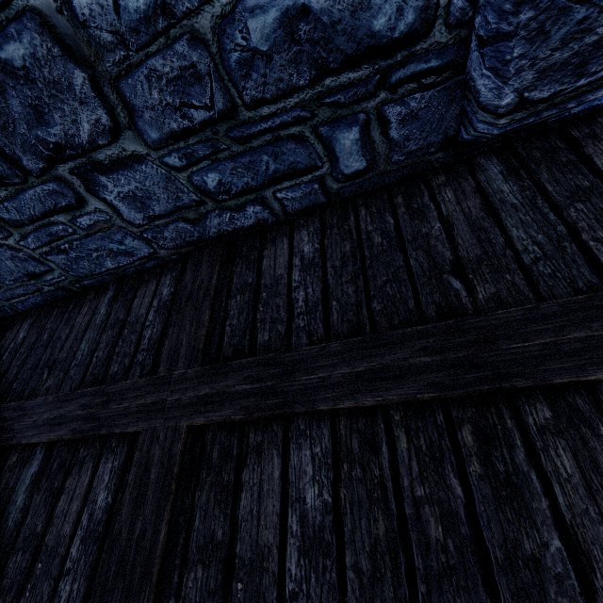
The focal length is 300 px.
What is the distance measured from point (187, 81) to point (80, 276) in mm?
2096

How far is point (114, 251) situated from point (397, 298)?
226 cm

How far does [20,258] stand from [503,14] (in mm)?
3506

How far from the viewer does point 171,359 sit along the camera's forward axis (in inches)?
73.4

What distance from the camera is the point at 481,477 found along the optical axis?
3.33ft

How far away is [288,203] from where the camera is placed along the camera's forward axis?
208 centimetres

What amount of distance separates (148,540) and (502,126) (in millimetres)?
2486

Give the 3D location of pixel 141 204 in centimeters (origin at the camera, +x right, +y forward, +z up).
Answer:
(-111, 209, 67)

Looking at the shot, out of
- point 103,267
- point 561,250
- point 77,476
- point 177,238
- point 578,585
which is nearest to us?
point 578,585

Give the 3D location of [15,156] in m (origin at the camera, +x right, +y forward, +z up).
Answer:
(-1.71, 1.80, 0.86)

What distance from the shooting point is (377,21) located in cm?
130

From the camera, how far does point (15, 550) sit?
1.63 m

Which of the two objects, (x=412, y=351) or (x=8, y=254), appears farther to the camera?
(x=8, y=254)

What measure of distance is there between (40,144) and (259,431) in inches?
80.0

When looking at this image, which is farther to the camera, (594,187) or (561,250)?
(594,187)

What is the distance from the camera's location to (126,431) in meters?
1.71

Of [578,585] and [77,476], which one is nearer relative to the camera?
[578,585]

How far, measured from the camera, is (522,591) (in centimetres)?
85

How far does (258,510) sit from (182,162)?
1885mm

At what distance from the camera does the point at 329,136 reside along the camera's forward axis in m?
1.70

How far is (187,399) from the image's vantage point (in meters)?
1.65

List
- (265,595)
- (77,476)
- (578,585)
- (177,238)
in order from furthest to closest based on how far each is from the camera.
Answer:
(177,238)
(77,476)
(265,595)
(578,585)

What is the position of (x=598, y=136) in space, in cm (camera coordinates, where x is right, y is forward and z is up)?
(149, 151, 83)
